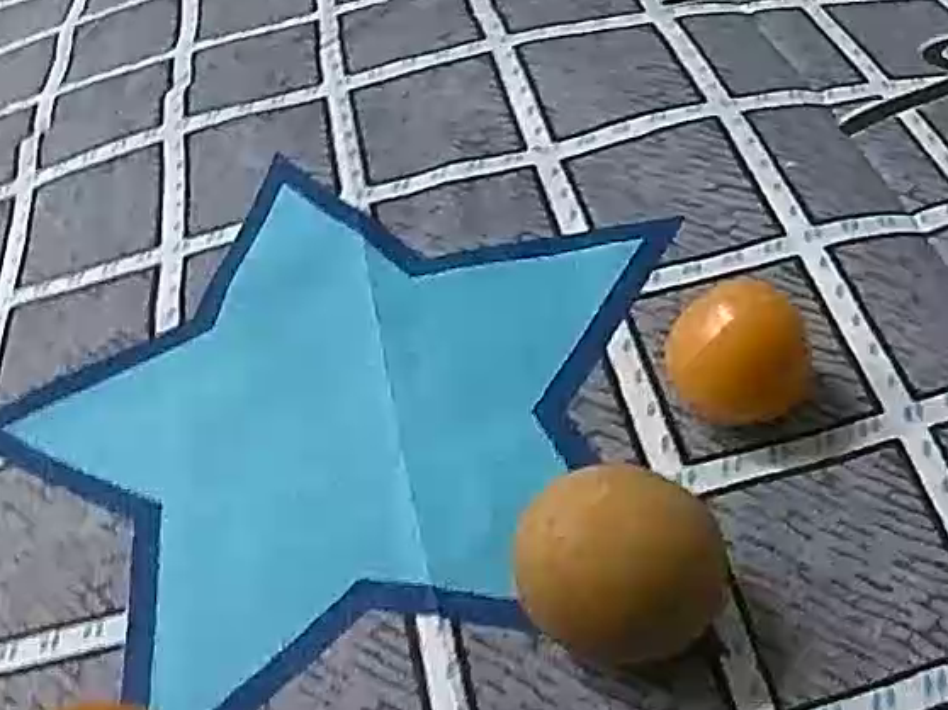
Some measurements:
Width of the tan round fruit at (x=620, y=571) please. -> 27 millimeters
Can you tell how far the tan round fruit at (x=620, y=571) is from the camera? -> 128 millimeters
